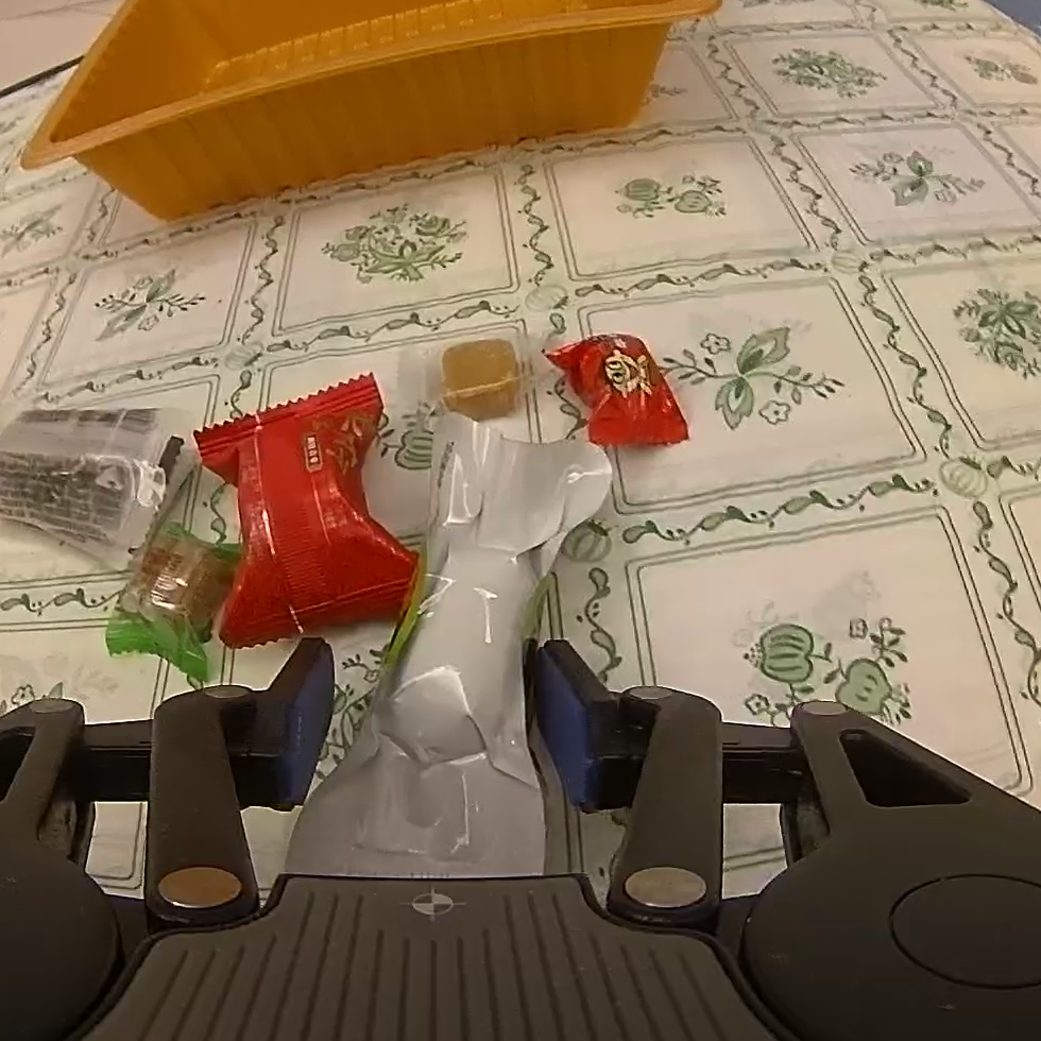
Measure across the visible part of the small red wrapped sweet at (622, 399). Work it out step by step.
Real span ≈ 3.2 cm
Edge pixels: (591, 336), (646, 447)
Span in pixels = sqrt((646 - 591)^2 + (447 - 336)^2) = 124 px
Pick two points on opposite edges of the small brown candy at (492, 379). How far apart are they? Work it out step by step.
Real span ≈ 2.4 cm
Edge pixels: (441, 379), (527, 379)
Span in pixels = 527 - 441 = 86 px
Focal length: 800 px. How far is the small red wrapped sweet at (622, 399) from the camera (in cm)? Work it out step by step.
Depth = focal length * real span / span in pixels = 800 * 3.2 / 124 = 20.6 cm
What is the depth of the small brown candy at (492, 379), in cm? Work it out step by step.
Depth = focal length * real span / span in pixels = 800 * 2.4 / 86 = 22.3 cm
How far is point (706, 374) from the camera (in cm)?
20.9
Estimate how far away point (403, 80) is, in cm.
25.9
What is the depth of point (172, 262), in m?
0.305
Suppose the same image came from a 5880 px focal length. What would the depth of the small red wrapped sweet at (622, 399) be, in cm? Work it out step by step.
Depth = focal length * real span / span in pixels = 5880 * 3.2 / 124 = 151.7 cm
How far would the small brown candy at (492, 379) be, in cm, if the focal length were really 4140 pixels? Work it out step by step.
Depth = focal length * real span / span in pixels = 4140 * 2.4 / 86 = 115.5 cm
